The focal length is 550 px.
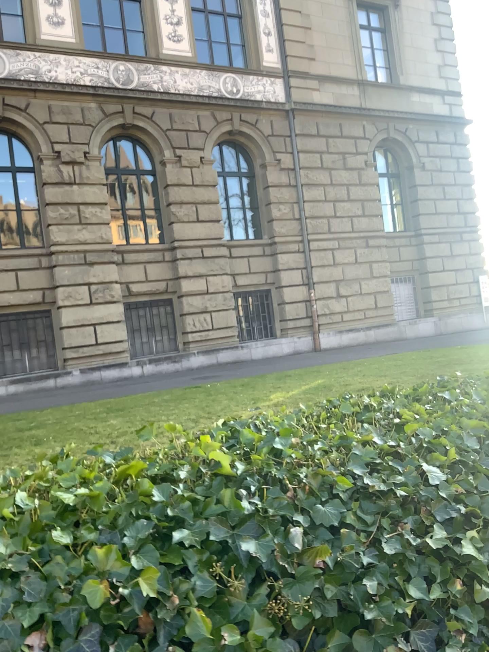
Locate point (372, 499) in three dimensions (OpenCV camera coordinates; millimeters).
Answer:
(285, 400, 1210)

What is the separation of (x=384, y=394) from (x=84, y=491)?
1.16 metres

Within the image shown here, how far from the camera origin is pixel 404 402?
180 centimetres

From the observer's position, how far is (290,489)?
3.99ft

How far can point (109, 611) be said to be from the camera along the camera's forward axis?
94 cm

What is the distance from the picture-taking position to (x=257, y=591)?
1018 mm

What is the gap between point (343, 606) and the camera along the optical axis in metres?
1.02

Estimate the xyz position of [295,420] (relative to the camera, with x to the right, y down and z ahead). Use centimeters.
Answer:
(16, 31, 169)

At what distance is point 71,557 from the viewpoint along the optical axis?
3.35 ft

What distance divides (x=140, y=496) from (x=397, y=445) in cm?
66

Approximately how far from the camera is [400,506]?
1198 mm

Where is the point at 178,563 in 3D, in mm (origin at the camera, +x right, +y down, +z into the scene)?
(-123, 462, 1033)

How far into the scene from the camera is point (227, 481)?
1.25m

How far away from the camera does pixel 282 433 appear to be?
155 centimetres

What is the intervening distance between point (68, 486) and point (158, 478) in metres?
0.22

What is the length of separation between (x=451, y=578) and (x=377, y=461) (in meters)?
0.30
